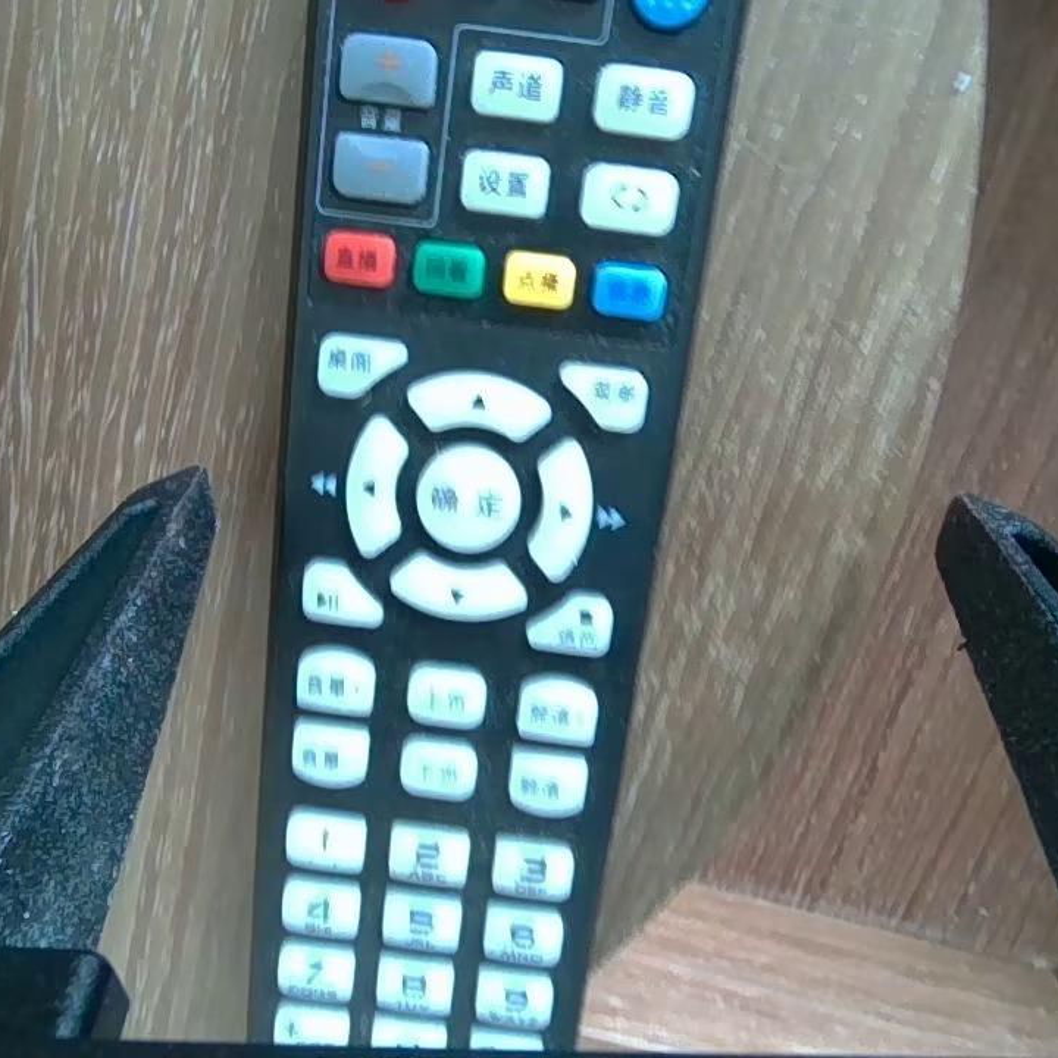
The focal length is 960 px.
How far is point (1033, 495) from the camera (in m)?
0.236
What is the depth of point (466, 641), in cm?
12.5
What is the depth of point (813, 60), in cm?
12.2
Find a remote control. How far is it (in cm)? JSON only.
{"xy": [512, 149], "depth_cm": 11.1}
